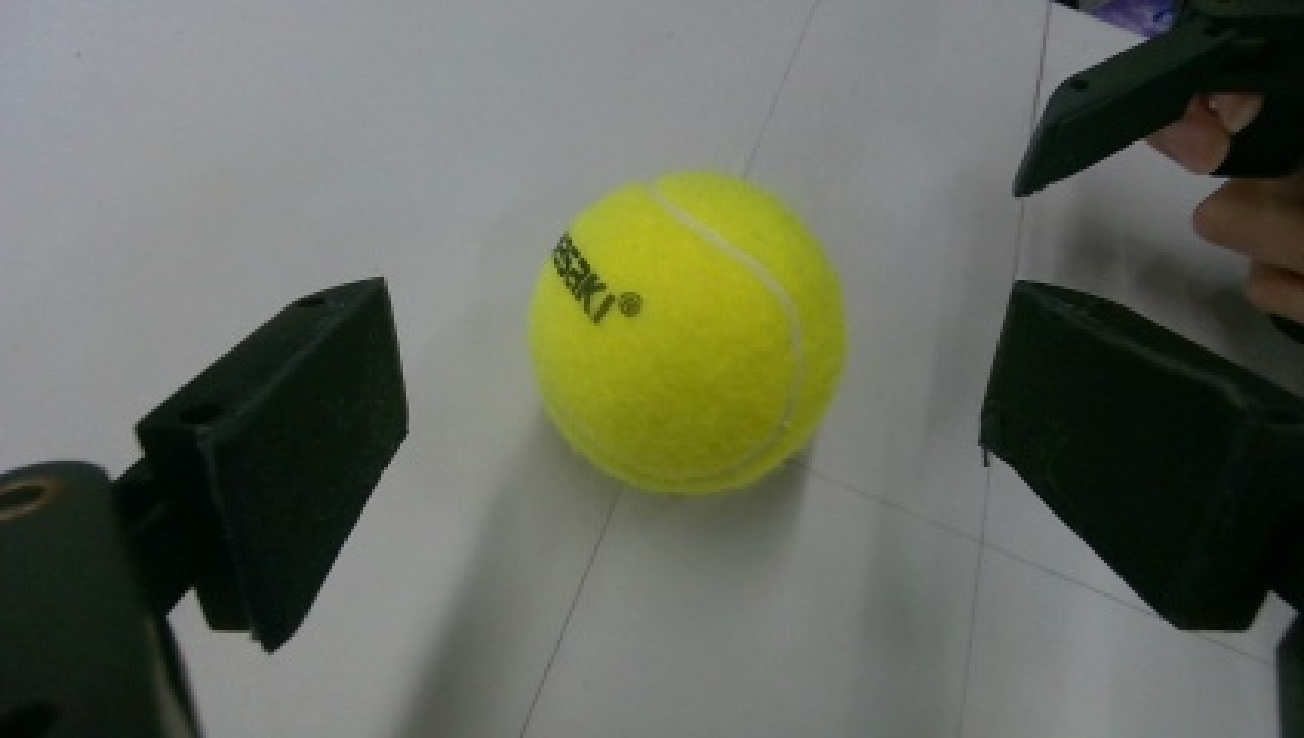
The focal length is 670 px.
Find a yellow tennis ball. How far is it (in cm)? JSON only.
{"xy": [687, 312], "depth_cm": 11.4}
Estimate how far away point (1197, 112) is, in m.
0.146
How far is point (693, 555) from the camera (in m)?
0.159
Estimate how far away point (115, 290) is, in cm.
16.0
